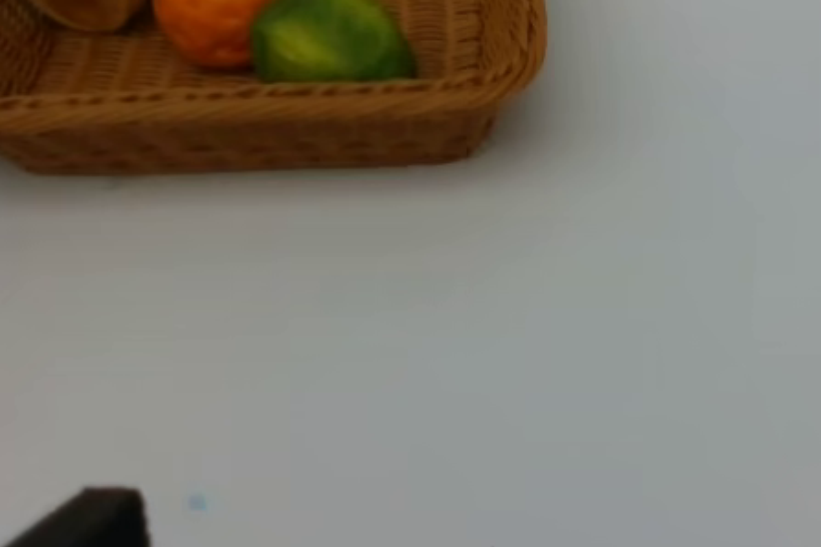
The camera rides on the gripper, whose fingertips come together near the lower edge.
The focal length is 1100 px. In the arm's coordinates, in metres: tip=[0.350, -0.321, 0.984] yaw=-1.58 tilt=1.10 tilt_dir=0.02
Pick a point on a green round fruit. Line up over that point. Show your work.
Green round fruit: pixel (327, 30)
Where the gripper would land: below the picture
Offset right in the picture ≈ -0.104 m
Offset up in the picture ≈ 0.352 m
Picture right, in the arm's axes = (cos(yaw), sin(yaw)) = (cos(-1.58), sin(-1.58)) = (-0.009, -1.000)
Picture up, in the arm's axes = (-sin(yaw), cos(yaw)) = (1.000, -0.009)
Move = offset right × picture right + offset up × picture up = -0.104 × (-0.009, -1.000) + 0.352 × (1.000, -0.009) = (0.353, 0.101) m
New position = tip + move = (0.350, -0.321) + (0.353, 0.101) = (0.703, -0.220) m
Distance to move = √(0.353² + 0.101²) = 0.367 m
Lined up before the move (within 0.02 m)? 0.367 ≥ 0.02, so no
